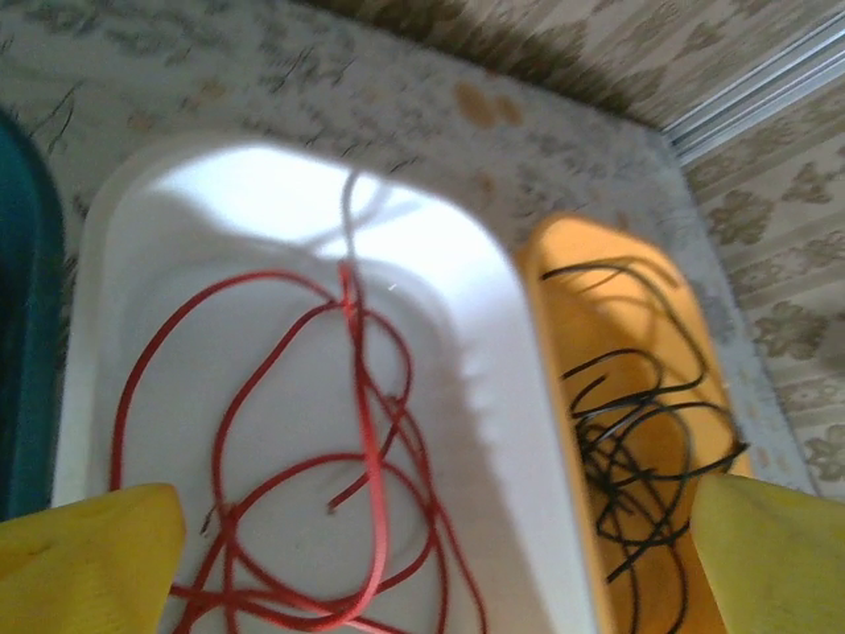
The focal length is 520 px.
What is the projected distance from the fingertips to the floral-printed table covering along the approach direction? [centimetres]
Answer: The floral-printed table covering is 16.2 cm ahead.
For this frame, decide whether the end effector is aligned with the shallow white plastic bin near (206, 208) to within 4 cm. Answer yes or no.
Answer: No.
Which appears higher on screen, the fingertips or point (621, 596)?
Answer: The fingertips are higher in the picture.
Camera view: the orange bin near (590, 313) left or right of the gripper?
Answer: Right, as far as I can tell.
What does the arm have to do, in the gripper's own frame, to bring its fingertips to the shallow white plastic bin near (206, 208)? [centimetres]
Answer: It's 7.7 cm to the left, 2.9 cm up and 10.3 cm forward.
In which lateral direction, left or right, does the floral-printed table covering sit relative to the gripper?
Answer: Going by the photo, left.
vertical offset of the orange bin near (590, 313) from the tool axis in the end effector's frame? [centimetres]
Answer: The up/down move of the end effector in its own frame that lines it up with the orange bin near (590, 313) is 8.1 cm down.
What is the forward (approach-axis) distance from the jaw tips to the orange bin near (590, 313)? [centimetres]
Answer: Something like 25.4 cm.
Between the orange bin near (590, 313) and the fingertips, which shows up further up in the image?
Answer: The orange bin near (590, 313) is further up in the image.
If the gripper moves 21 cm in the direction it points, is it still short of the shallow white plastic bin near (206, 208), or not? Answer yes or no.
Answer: No.
